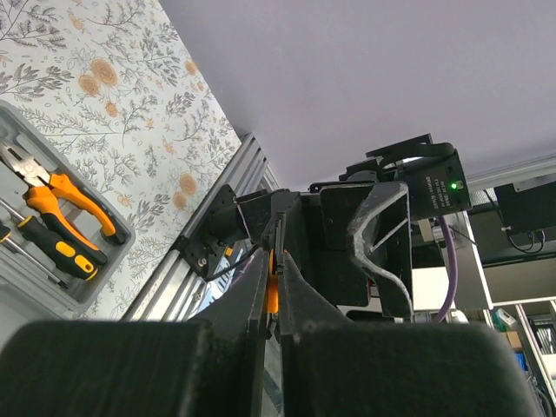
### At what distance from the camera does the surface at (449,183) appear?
28.3 cm

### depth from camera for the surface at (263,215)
52.1 cm

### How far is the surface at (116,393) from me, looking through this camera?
3.0 cm

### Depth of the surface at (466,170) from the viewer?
79.4 cm

